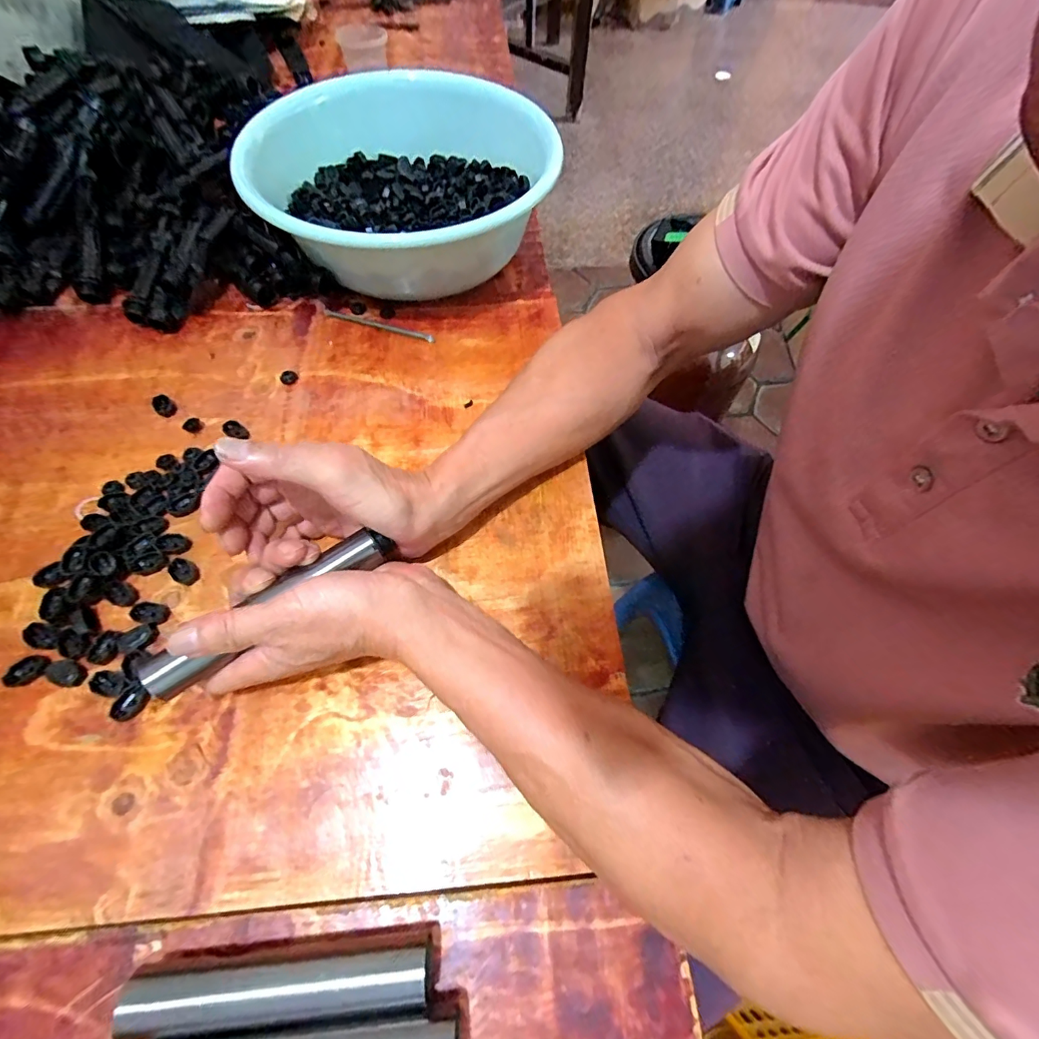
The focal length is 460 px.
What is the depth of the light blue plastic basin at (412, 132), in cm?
47.3
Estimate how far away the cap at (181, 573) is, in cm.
32.8
